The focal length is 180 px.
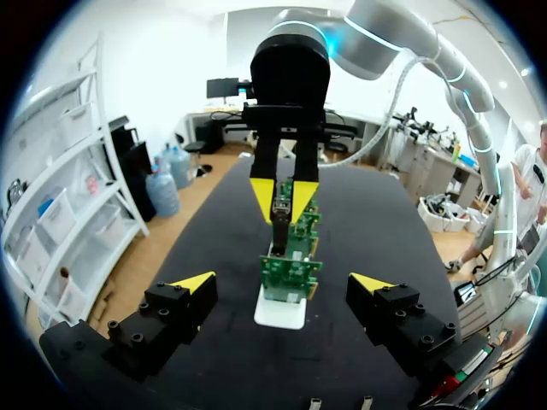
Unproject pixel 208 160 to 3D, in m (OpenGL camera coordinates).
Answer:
(-1.067, 0.727, -2.451)

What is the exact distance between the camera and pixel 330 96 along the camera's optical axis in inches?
92.05

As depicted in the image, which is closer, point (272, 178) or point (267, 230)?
point (272, 178)

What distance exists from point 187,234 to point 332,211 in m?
0.381

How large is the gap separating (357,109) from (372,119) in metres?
0.389

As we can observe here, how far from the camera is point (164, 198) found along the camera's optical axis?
4.559 ft

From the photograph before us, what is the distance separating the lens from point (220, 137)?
2.815 metres

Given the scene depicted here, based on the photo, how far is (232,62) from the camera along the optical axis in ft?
7.143

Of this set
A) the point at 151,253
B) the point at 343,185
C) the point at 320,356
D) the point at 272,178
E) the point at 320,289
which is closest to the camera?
the point at 272,178

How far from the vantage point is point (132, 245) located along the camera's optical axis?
1.178 metres

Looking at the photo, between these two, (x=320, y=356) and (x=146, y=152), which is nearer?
(x=320, y=356)

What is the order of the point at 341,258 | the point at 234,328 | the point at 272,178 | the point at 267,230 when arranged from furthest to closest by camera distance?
the point at 267,230, the point at 341,258, the point at 234,328, the point at 272,178

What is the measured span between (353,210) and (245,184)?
1.119 ft

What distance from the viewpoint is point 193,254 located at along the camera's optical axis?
347mm

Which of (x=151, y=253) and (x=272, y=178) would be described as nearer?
(x=272, y=178)

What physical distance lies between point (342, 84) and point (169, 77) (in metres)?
2.465

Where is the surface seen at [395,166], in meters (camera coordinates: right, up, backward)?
(1.693, 0.643, -2.248)

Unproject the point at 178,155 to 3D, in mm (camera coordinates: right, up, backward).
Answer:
(-1124, 584, -1682)

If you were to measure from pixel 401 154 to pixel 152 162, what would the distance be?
3.128 meters

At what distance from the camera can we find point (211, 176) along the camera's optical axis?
208.0 cm

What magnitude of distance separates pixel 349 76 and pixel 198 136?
2.537 metres

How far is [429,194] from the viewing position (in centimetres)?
151.5

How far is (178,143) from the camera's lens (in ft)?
5.708
